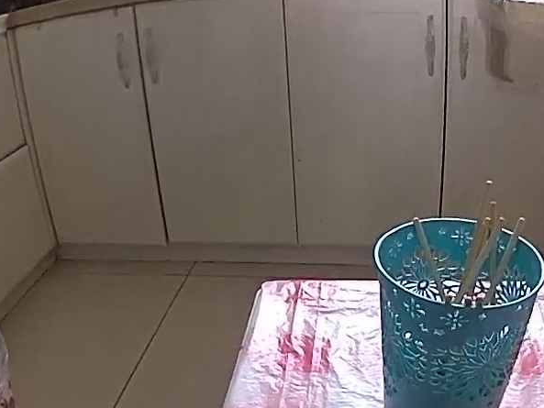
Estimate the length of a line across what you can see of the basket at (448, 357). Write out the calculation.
True size ≈ 10.5 cm
Opposite edges: (382, 332), (518, 350)
Apparent size = √((518 - 382)² + (350 - 332)²) = 137 px
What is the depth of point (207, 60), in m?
1.282
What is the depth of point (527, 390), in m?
0.505
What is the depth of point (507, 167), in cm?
131.1
